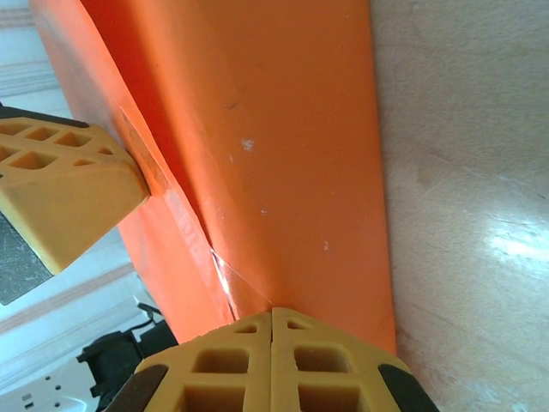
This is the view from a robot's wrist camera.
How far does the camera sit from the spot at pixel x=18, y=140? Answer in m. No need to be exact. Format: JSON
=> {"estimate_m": 0.11}
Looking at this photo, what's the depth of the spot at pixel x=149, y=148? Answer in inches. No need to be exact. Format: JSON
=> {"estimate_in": 3}
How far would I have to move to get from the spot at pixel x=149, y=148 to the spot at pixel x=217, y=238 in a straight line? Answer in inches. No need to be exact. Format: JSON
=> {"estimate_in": 1}
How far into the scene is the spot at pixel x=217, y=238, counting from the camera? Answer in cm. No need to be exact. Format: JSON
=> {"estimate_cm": 8}
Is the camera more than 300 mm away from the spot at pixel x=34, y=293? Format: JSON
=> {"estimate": true}
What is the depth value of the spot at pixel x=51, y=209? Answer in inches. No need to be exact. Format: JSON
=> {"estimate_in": 4}
